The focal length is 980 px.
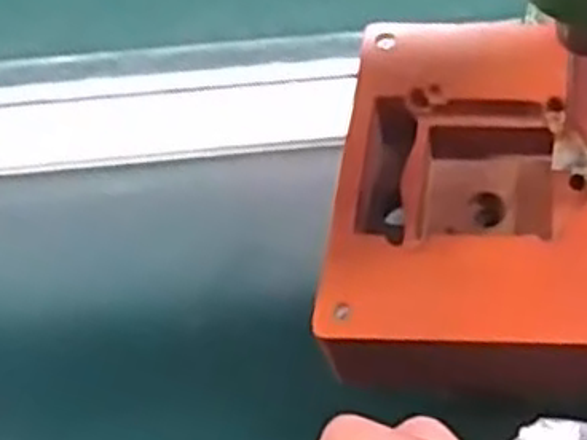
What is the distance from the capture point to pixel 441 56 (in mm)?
399

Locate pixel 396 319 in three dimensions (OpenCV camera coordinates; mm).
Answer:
(37, 36, 350)

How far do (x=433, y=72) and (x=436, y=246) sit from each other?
7.9 centimetres

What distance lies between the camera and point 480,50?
39.6 cm

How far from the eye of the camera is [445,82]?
0.399 meters

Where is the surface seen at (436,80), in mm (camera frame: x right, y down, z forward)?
(59, -57, 399)

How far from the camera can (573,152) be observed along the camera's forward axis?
0.378 metres

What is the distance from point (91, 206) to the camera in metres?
0.508

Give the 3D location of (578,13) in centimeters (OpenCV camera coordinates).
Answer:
(8.3, -6.1, 27.9)

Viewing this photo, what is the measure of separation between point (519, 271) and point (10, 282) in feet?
0.844

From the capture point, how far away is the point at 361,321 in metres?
0.350

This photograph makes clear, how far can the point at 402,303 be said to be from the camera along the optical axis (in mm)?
352

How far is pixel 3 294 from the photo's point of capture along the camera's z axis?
49.9 centimetres

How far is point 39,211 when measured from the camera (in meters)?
0.511
